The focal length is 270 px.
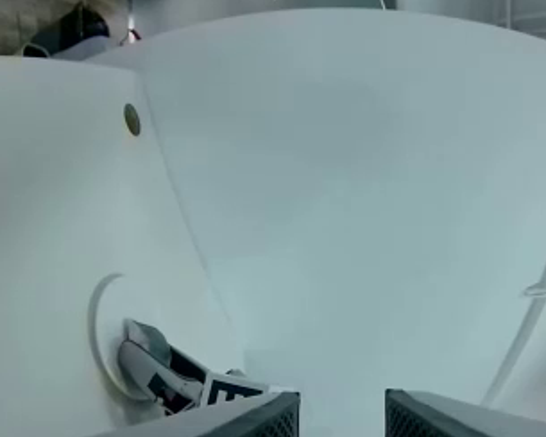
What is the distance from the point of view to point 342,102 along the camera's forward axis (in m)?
0.543

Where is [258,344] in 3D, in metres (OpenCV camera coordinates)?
(-0.056, 0.377, 0.781)

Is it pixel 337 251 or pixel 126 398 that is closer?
pixel 126 398

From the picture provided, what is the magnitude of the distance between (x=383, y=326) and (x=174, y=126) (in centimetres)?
80.8

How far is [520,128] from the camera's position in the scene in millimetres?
544

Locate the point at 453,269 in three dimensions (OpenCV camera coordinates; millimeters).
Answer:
(563, 154, 714)

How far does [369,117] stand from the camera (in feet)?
1.813

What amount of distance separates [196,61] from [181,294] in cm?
44.4

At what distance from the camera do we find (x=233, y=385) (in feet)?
0.799

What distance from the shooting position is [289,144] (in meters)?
0.574

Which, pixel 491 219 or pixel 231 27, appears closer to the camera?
pixel 231 27

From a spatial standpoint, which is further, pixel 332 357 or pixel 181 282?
pixel 332 357

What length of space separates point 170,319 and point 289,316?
1.237 ft

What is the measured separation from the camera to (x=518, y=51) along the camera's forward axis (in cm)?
46.9

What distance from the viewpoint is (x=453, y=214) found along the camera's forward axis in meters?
0.641

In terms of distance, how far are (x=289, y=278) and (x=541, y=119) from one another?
2.868 feet

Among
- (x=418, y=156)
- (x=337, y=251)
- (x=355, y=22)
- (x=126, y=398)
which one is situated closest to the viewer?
(x=126, y=398)

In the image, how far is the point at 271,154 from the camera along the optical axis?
58.2 cm

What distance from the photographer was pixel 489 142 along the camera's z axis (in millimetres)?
564

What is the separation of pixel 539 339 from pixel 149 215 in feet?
5.682

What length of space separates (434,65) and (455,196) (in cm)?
34.3

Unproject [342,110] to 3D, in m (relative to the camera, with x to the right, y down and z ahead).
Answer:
(0.137, -0.232, 0.548)

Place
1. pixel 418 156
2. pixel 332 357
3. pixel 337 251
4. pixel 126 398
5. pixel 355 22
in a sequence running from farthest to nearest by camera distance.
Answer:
pixel 332 357 → pixel 337 251 → pixel 418 156 → pixel 355 22 → pixel 126 398
